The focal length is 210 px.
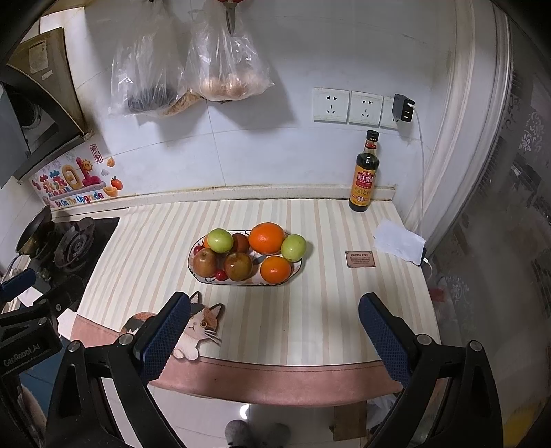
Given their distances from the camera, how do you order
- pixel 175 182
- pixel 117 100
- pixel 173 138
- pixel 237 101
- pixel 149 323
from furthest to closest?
pixel 175 182, pixel 173 138, pixel 237 101, pixel 117 100, pixel 149 323

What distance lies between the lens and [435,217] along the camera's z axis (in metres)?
0.501

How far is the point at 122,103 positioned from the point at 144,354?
491 millimetres

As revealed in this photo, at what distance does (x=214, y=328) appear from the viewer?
0.409 meters

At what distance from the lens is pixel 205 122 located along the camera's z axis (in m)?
0.485

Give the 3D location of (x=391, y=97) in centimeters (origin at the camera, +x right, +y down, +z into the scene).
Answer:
(29.2, -34.0, 38.9)

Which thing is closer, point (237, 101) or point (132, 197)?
point (237, 101)

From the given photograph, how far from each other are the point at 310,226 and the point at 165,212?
18.93 inches

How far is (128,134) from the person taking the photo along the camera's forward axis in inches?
19.19

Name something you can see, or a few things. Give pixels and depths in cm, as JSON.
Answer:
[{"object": "white tissue", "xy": [397, 241], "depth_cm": 50.2}, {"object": "cat-shaped mat", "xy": [198, 327], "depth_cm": 41.0}, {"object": "soy sauce bottle", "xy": [365, 174], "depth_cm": 50.8}, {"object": "oval patterned plate", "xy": [296, 271], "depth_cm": 46.0}, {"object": "small card", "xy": [360, 259], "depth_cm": 49.9}]

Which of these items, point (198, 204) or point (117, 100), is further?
point (198, 204)

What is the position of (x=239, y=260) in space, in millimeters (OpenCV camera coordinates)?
(-72, 54, 445)

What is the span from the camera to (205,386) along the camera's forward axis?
32.6 cm

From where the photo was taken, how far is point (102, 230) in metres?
0.632

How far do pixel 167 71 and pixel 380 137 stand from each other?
0.549 metres

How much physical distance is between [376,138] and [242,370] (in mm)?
592

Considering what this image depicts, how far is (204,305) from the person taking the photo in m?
0.447

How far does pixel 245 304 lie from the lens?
0.444m
